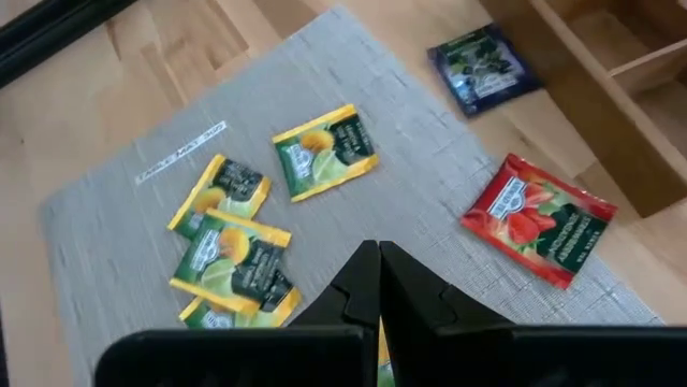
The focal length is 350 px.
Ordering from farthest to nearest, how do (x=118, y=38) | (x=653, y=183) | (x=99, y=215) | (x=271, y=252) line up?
(x=118, y=38)
(x=99, y=215)
(x=271, y=252)
(x=653, y=183)

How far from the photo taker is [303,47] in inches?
13.27

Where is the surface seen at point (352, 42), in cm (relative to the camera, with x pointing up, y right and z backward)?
(14.1, 0.5, -32.6)

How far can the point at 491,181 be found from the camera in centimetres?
24.7

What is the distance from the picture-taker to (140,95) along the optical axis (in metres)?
0.363

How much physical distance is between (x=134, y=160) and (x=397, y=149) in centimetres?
25.0

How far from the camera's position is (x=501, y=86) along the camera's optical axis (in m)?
0.273

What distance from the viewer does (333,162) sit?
0.281 meters

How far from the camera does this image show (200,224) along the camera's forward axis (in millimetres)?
285

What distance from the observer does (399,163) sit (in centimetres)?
27.0

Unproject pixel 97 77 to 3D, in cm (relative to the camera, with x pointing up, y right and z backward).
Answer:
(13.0, -28.4, -38.9)

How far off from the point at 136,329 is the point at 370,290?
0.271 m

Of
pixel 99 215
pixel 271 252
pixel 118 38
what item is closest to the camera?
pixel 271 252

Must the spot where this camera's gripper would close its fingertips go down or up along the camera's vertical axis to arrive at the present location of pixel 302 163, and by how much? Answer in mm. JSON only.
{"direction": "up", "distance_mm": 42}

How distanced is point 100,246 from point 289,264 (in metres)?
0.180

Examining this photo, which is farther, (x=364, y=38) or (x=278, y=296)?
(x=364, y=38)

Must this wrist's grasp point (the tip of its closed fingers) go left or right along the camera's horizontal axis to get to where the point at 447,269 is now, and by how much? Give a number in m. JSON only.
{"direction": "right", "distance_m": 0.057}

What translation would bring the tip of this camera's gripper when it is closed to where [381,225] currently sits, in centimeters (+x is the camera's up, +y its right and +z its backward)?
(-0.5, 1.4, -14.5)

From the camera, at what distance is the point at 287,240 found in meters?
0.263

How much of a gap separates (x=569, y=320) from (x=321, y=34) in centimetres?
31.0

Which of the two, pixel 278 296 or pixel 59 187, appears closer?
pixel 278 296

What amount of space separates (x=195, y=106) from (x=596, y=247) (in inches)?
13.80

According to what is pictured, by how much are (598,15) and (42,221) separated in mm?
520

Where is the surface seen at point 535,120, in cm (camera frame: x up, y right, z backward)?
(5.4, 14.1, -25.9)

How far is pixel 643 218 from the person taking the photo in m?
0.219

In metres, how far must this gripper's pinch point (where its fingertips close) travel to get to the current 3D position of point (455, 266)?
0.142
